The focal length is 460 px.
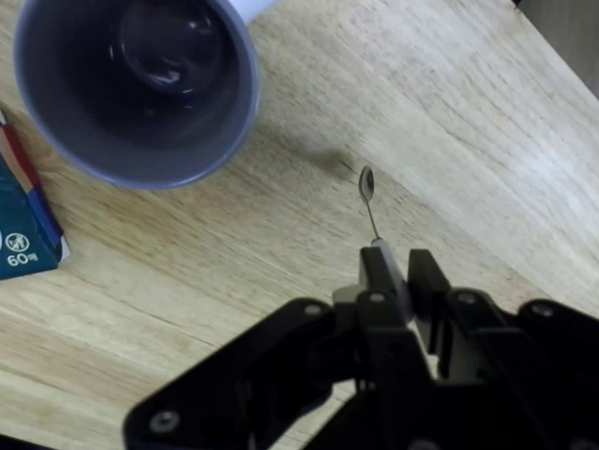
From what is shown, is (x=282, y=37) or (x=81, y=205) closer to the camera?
(x=282, y=37)

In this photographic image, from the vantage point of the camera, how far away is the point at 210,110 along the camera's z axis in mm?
245

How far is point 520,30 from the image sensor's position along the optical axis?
306mm

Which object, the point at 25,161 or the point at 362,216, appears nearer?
the point at 25,161

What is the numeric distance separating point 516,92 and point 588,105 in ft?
0.21

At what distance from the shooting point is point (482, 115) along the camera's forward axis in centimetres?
33.1

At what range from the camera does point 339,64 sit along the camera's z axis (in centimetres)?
30.1

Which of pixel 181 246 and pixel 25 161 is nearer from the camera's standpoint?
pixel 25 161

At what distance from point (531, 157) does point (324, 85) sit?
177mm

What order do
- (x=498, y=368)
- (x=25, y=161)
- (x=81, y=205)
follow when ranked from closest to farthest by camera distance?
1. (x=498, y=368)
2. (x=25, y=161)
3. (x=81, y=205)

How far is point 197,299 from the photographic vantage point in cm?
37.1

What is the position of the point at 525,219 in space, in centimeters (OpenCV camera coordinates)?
(19.1, -0.4, 38.0)

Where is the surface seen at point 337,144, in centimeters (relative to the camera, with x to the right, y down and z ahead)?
(2.7, -5.8, 32.6)

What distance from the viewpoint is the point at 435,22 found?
11.67 inches

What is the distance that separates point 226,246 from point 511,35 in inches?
9.91

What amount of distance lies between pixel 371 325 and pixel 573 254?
14.66 inches

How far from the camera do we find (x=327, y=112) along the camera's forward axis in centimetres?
31.5

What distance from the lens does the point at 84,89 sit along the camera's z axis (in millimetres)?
207

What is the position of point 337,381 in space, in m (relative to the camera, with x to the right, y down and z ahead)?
(0.010, 0.042, 0.124)

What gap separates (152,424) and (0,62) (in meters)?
0.28

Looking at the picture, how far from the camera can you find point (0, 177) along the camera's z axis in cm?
27.8

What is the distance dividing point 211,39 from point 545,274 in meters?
0.35

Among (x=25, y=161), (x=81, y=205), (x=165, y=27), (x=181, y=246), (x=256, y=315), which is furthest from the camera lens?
(x=256, y=315)
